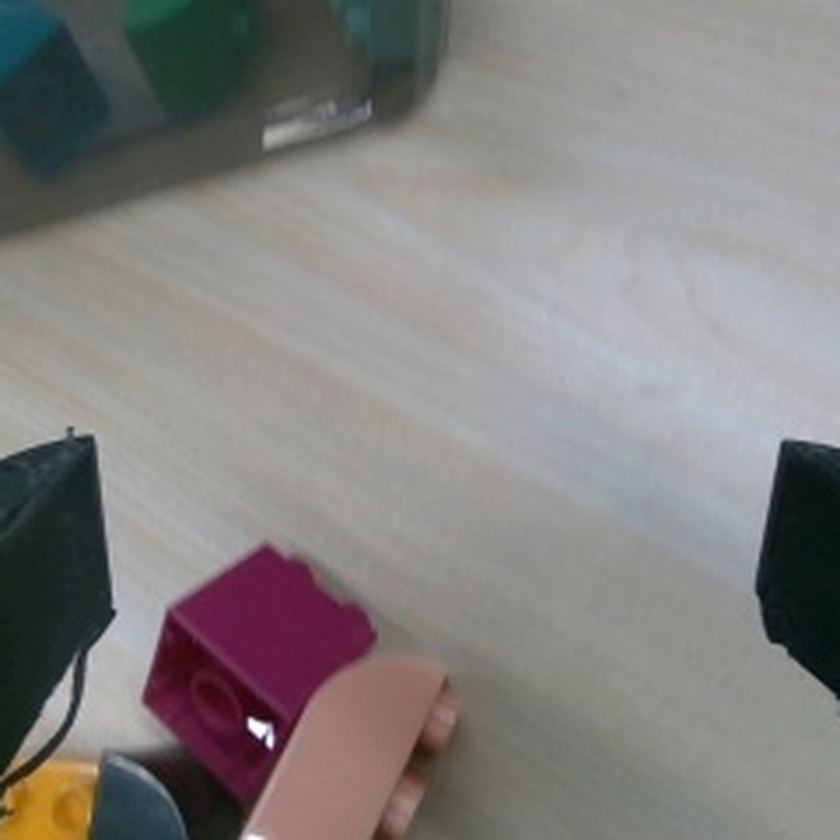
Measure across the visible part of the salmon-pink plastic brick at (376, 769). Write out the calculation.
Actual size: about 2.5 cm
Edge pixels: (297, 729), (426, 794)
Size in pixels = sqrt((426 - 297)^2 + (794 - 729)^2) = 144 px
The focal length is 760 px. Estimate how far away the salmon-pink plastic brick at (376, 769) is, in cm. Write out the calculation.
Depth = focal length * actual size / size in pixels = 760 * 2.5 / 144 = 13.2 cm
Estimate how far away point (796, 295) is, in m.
0.182
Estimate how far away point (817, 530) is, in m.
0.084
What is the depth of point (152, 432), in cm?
19.0
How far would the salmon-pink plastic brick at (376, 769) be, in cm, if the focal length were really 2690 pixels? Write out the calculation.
Depth = focal length * actual size / size in pixels = 2690 * 2.5 / 144 = 46.7 cm
